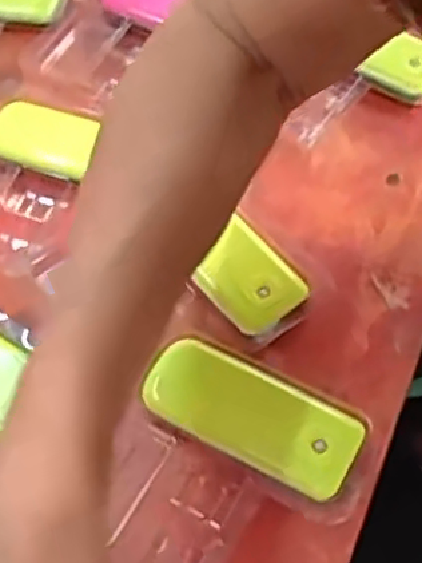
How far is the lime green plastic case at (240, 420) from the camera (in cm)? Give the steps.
Edges: (150, 367), (352, 468)
Physical size: about 10.7 cm
Size in pixels = sqrt((352 - 150)^2 + (468 - 367)^2) = 226 px
Focal length: about 800 px
Depth = focal length * physical size / size in pixels = 800 * 10.7 / 226 = 37.9 cm
